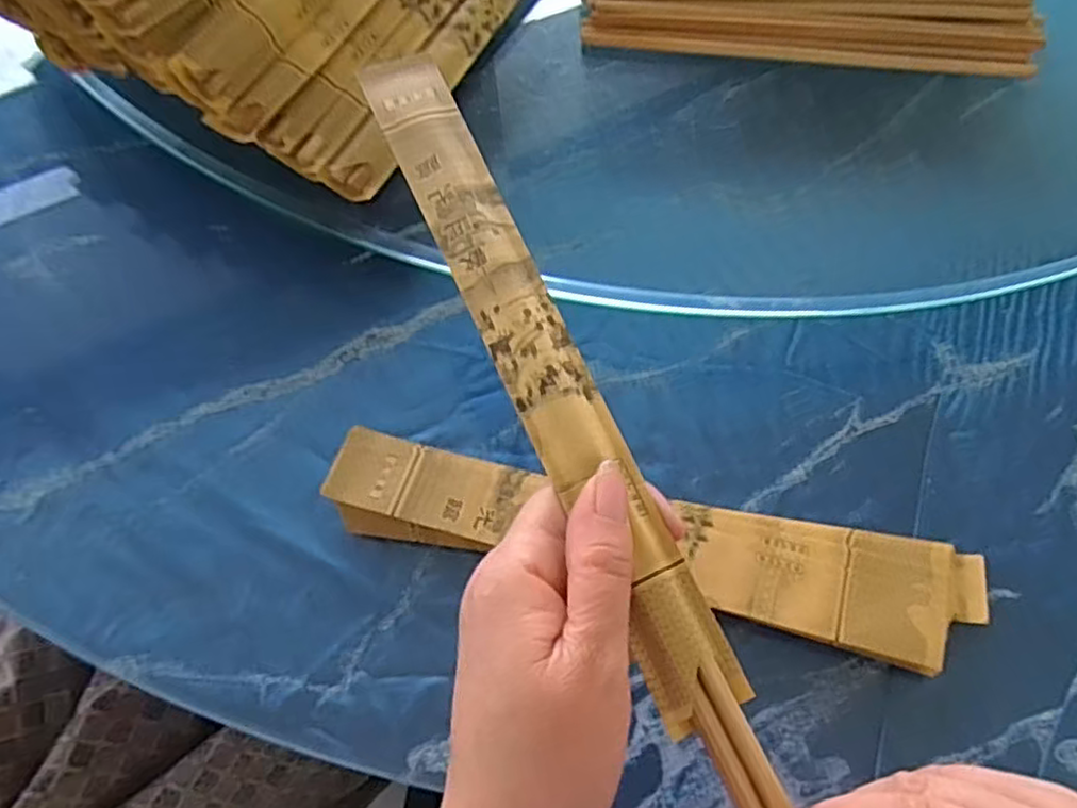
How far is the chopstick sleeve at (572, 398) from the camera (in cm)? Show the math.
Opposite edges: (399, 60), (693, 679)
Physical span ≈ 23.3 cm
Apparent span = sqrt((693 - 399)^2 + (679 - 60)^2) = 685 px
Focal length ≈ 750 px
Distance = focal length * physical span / apparent span = 750 * 23.3 / 685 = 25.5 cm
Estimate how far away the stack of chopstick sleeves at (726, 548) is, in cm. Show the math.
Opposite edges: (333, 460), (987, 623)
Physical span ≈ 28.8 cm
Apparent span = sqrt((987 - 333)^2 + (623 - 460)^2) = 674 px
Distance = focal length * physical span / apparent span = 750 * 28.8 / 674 = 32.0 cm
